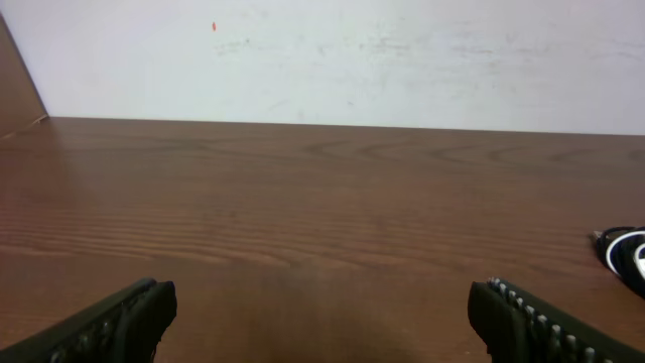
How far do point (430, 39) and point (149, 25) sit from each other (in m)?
0.460

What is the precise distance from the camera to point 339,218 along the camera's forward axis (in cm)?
38.4

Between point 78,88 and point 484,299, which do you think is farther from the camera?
point 78,88

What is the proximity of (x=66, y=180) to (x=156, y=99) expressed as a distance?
0.732ft

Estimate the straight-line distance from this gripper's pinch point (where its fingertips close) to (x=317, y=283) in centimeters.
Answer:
21.7

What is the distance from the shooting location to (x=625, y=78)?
0.552 metres

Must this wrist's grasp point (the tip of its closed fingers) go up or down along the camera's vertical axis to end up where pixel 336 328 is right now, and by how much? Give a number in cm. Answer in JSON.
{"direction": "down", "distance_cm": 8.6}

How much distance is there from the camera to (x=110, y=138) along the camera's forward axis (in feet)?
1.810

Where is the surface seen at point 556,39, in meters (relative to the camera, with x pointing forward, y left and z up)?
(0.523, -0.374, 0.229)

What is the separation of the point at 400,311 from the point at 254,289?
0.429 ft

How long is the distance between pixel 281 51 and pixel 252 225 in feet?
1.048

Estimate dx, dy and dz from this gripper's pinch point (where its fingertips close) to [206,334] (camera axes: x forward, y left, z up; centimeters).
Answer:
(16.4, 9.4, -8.8)

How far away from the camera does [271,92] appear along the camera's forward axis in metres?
0.585

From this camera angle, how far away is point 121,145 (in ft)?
1.743

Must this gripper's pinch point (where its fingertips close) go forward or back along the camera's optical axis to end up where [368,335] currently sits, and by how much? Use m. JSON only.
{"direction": "forward", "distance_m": 0.167}

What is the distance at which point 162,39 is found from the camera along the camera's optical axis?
1.782 ft

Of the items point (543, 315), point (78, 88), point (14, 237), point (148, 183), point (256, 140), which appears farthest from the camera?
point (78, 88)

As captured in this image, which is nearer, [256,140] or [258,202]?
[258,202]

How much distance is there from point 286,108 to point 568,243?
46.4cm

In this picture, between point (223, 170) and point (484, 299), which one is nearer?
point (484, 299)

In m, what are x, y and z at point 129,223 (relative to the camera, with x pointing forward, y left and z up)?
(0.370, 0.222, -0.047)

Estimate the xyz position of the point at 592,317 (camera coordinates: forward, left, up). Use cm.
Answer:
(27.9, -23.0, -11.6)

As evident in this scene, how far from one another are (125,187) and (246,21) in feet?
1.025

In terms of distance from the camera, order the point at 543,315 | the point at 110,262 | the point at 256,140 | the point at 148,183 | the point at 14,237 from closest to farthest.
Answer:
1. the point at 543,315
2. the point at 110,262
3. the point at 14,237
4. the point at 148,183
5. the point at 256,140

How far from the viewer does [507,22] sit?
511 millimetres

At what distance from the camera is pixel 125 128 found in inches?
23.00

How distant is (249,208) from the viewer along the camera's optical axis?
1.305 feet
